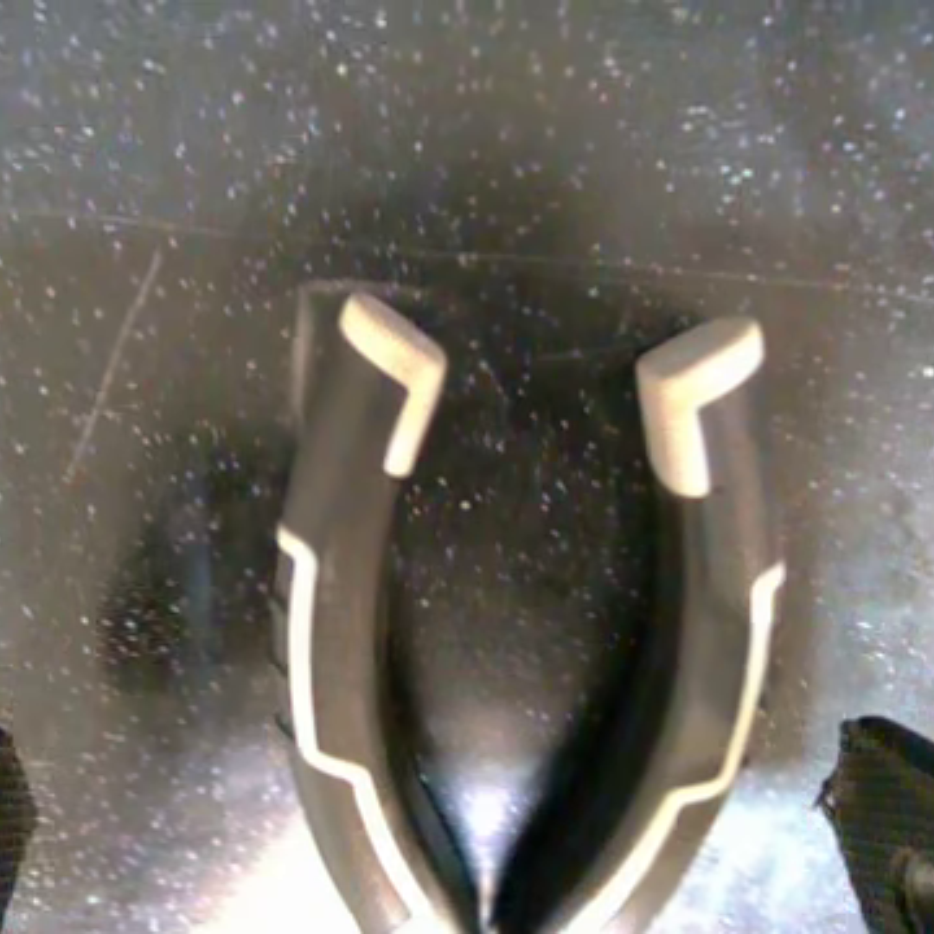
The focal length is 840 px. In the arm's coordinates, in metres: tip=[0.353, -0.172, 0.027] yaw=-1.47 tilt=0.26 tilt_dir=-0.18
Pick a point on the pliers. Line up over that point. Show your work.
Pliers: at (592, 883)
Going straight down, the gripper lands at: (411, 769)
Offset right in the picture ≈ 0.022 m
Offset up in the picture ≈ -0.014 m
Picture right, in the arm's axes = (cos(yaw), sin(yaw)) = (cos(-1.47), sin(-1.47)) = (0.101, -0.995)
Picture up, in the arm's axes = (-sin(yaw), cos(yaw)) = (0.995, 0.101)
Move = offset right × picture right + offset up × picture up = 0.022 × (0.101, -0.995) + (-0.014) × (0.995, 0.101) = (-0.012, -0.023) m
New position = tip + move = (0.353, -0.172) + (-0.012, -0.023) = (0.341, -0.195) m
Distance to move = √((-0.012)² + (-0.023)²) = 0.026 m
Lined up to begin with (within 0.02 m)? 0.026 ≥ 0.02, so no
